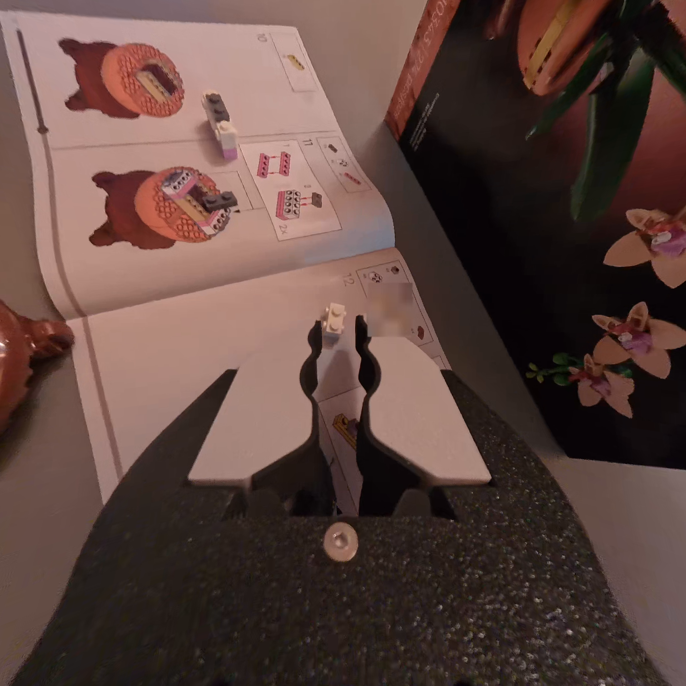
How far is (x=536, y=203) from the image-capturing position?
13.8 cm

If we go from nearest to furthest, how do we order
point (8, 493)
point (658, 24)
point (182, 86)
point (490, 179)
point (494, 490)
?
point (494, 490) < point (658, 24) < point (8, 493) < point (490, 179) < point (182, 86)

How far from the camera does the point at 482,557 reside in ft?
0.16

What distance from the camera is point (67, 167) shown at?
149mm

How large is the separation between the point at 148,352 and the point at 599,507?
25.9cm

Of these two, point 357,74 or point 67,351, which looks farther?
point 357,74

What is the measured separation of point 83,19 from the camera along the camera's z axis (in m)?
0.18

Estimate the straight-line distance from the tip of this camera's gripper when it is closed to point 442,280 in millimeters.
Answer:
85

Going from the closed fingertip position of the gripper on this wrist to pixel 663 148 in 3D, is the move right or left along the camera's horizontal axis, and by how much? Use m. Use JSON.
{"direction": "right", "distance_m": 0.109}

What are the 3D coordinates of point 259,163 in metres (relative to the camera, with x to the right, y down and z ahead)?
(-0.052, -0.111, 0.178)

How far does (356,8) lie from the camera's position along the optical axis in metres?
0.24

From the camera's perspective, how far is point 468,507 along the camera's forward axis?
0.06 m

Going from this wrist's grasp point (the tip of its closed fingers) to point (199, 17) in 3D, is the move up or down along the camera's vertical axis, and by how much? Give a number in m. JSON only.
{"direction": "up", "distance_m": 0.216}

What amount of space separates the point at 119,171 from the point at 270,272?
0.314 feet

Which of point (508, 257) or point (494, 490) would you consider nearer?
point (494, 490)

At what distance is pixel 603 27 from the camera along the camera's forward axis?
0.330 feet

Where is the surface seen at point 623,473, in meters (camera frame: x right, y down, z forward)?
(0.173, 0.080, 0.177)

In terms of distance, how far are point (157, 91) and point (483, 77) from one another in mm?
187

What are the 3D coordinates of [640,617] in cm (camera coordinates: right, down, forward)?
(15.9, 14.7, 15.4)

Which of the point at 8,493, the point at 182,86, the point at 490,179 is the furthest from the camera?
the point at 182,86

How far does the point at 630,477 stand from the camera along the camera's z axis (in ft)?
0.58

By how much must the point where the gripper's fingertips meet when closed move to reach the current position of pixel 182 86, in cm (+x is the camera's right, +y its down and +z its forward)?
(-10.0, -15.1, 3.8)

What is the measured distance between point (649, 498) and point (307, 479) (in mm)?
229

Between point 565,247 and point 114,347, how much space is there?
214 mm

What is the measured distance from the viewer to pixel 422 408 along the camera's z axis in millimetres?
80

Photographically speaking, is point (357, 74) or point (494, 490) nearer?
point (494, 490)

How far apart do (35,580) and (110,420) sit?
0.192 ft
